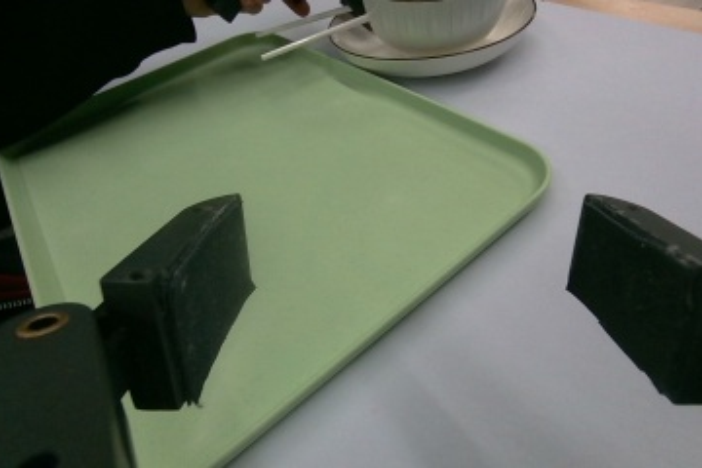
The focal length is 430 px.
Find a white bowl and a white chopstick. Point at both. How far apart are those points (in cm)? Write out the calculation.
White bowl: at (418, 24), depth ≈ 30.5 cm
White chopstick: at (361, 20), depth ≈ 36.8 cm
Offset in the image plane ≈ 5.6 cm
Depth offset = 36.8 - 30.5 = 6.3 cm
Straight-line distance = sqrt(offset in the image plane^2 + depth offset^2) = sqrt(5.6^2 + 6.3^2) = 8.4 cm
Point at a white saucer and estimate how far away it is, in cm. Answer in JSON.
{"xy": [392, 65], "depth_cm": 32.8}
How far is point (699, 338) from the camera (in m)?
0.071
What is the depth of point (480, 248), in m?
0.212
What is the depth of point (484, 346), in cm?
18.4
